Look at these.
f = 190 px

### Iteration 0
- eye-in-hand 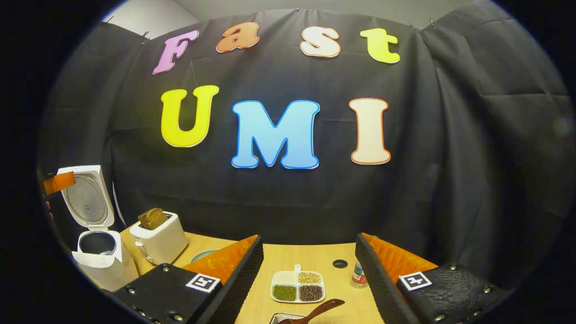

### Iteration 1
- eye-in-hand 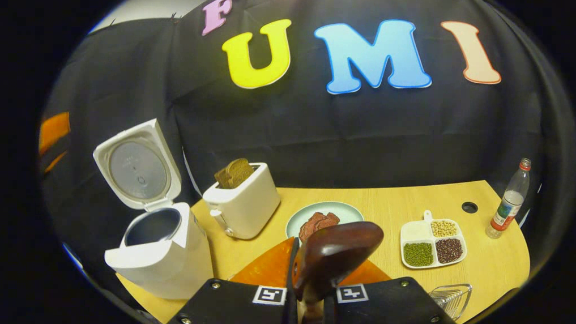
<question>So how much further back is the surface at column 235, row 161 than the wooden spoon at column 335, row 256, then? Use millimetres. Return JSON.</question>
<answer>{"answer_mm": 434}</answer>
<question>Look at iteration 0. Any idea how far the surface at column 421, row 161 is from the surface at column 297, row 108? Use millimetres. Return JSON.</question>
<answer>{"answer_mm": 565}</answer>
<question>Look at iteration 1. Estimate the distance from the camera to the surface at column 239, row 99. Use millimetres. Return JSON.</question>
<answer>{"answer_mm": 685}</answer>
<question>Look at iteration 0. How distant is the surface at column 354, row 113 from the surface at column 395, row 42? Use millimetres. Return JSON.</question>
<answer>{"answer_mm": 543}</answer>
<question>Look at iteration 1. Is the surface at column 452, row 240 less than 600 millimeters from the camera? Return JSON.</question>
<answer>{"answer": true}</answer>
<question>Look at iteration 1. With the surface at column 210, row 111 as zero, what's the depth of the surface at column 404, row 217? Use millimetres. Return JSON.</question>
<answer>{"answer_mm": -329}</answer>
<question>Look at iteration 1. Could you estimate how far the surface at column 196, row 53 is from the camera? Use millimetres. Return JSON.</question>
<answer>{"answer_mm": 612}</answer>
